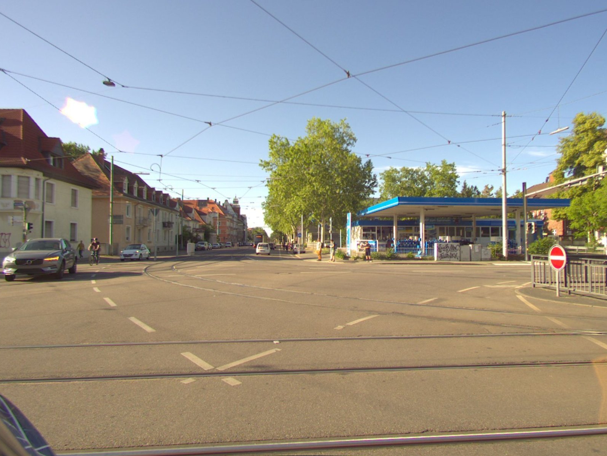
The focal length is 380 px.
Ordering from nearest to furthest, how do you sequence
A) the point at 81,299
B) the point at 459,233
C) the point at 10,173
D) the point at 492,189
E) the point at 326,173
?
the point at 81,299 → the point at 10,173 → the point at 326,173 → the point at 459,233 → the point at 492,189

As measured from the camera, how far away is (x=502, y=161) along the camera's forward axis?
3079 centimetres

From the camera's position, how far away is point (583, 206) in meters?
45.3

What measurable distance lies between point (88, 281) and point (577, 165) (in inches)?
2464

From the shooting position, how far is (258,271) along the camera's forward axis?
21.6 meters

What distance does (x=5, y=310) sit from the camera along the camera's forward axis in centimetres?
840

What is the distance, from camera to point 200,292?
1220cm

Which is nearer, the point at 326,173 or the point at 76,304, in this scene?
the point at 76,304

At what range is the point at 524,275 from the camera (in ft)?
58.5

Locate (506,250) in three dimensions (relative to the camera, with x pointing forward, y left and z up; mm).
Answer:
(30488, -16571, -1767)

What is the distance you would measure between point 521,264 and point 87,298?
101 ft

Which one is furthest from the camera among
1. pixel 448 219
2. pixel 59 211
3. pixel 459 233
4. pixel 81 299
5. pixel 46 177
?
pixel 459 233

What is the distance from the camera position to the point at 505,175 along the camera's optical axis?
30782 mm

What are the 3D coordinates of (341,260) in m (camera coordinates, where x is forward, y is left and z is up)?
(32.00, -3.23, -2.67)

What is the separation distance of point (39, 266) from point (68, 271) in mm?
1701

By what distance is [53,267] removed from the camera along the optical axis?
1569 centimetres

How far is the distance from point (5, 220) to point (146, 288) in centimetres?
2496

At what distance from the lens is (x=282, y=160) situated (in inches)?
2065

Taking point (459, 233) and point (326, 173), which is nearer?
point (326, 173)

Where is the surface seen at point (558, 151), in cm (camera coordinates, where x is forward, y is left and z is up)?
(5910, -4044, 1181)

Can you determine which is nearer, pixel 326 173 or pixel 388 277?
pixel 388 277

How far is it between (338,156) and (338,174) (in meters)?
3.61

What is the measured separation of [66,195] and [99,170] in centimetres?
1713
